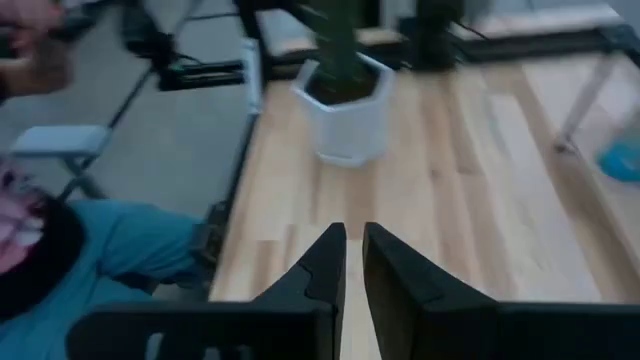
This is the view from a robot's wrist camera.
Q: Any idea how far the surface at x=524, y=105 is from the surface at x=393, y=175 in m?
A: The distance of the surface at x=524, y=105 from the surface at x=393, y=175 is about 0.288 metres.
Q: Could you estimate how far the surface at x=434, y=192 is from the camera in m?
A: Looking through the camera, the surface at x=434, y=192 is about 0.503 metres away.
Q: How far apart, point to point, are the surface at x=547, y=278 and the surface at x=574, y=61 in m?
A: The straight-line distance between the surface at x=547, y=278 and the surface at x=574, y=61 is 0.487 metres.
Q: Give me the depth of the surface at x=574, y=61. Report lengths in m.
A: The distance from the camera to the surface at x=574, y=61 comes out to 0.639 metres.
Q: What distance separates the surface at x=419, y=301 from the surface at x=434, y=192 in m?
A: distance from the surface at x=419, y=301 to the surface at x=434, y=192 is roughly 0.470 metres
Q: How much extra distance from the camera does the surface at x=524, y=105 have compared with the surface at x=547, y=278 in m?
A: Measured from the camera, the surface at x=524, y=105 sits behind the surface at x=547, y=278 by 0.186 metres.
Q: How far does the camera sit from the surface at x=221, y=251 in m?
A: In this image, the depth of the surface at x=221, y=251 is roughly 0.496 metres.
